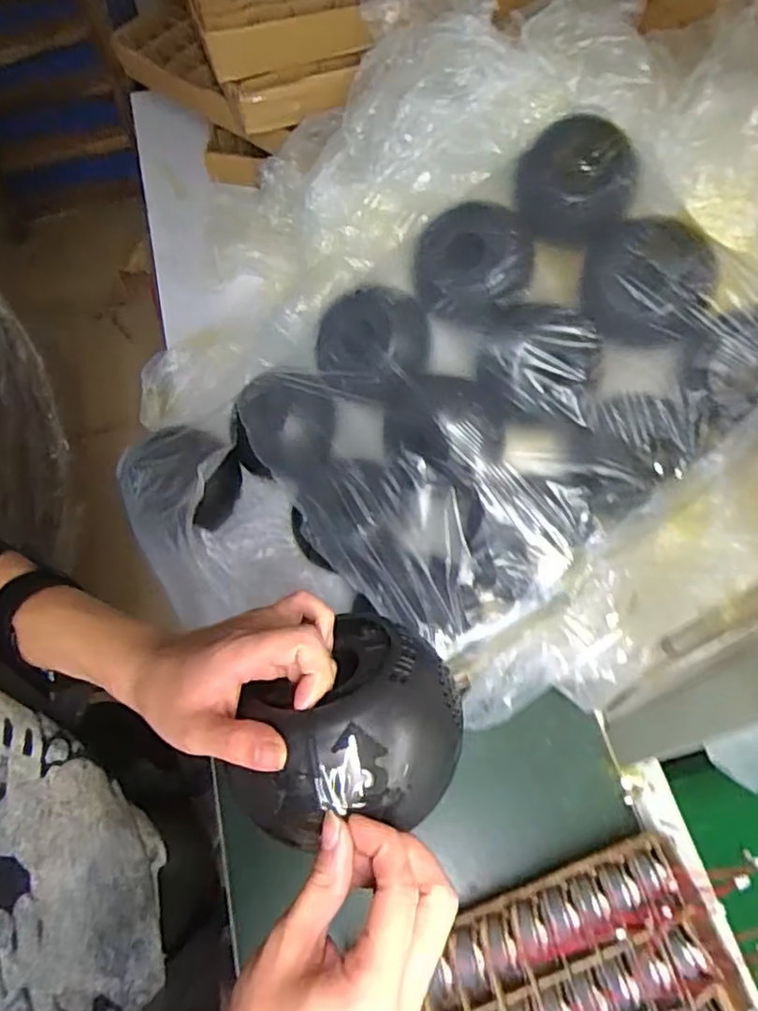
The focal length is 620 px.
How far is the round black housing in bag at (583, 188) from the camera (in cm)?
63.4
